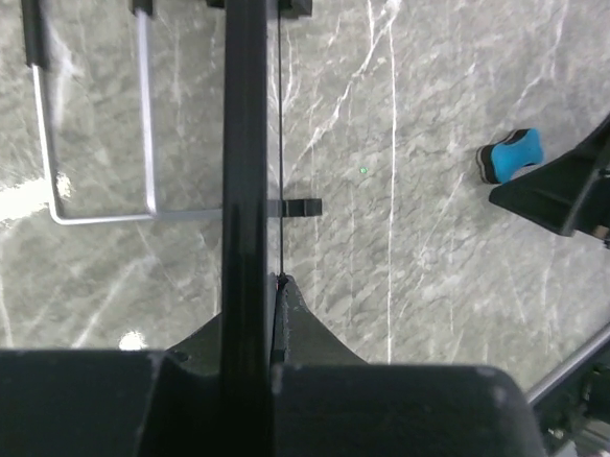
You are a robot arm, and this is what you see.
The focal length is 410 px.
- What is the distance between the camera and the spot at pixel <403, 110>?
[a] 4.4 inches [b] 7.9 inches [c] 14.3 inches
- c
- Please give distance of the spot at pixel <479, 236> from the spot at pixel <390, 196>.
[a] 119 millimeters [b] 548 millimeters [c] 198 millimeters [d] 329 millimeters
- a
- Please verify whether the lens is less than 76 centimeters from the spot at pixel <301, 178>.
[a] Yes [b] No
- a
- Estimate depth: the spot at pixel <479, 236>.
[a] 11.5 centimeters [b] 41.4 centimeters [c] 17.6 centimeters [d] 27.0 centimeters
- b
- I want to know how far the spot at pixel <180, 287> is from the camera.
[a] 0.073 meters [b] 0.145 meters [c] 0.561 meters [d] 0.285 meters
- d
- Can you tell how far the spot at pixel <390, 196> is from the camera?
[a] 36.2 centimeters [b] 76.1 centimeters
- a
